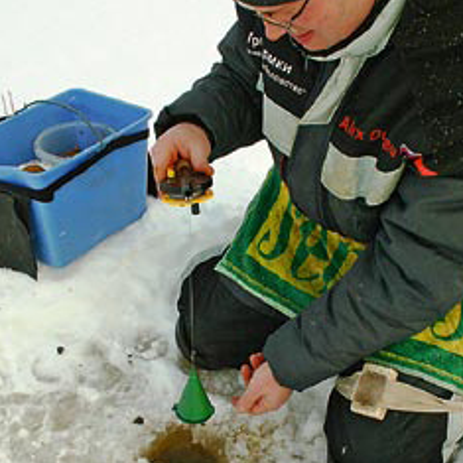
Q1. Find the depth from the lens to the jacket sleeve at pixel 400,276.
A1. 1.97 meters

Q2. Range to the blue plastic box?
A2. 2.50 meters

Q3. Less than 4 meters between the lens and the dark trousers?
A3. Yes

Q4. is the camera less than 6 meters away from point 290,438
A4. Yes

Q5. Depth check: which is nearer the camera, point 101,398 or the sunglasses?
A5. The sunglasses

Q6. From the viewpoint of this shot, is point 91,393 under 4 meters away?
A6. Yes

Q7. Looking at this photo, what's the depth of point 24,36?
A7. 3.49 meters

